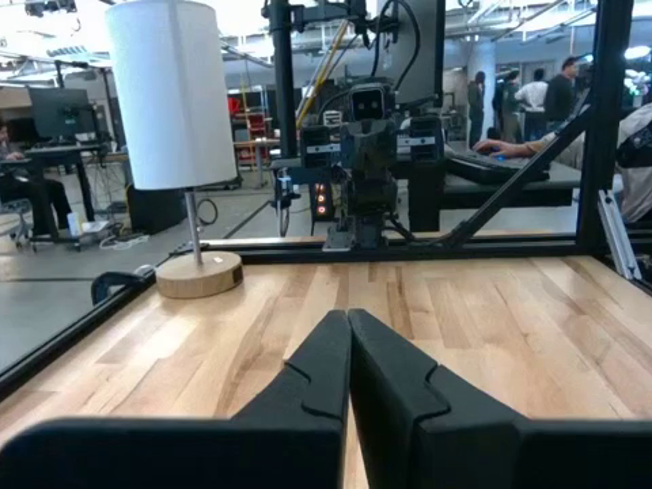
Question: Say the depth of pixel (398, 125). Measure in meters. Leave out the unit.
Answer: 0.663

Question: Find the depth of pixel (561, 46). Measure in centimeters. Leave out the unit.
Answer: 437.8

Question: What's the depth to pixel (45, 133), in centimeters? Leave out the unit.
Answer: 383.9

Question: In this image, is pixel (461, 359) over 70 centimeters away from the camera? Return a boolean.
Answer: False

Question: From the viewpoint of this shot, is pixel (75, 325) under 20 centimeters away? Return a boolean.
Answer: False

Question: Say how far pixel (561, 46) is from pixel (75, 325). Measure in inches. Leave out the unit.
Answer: 199.5

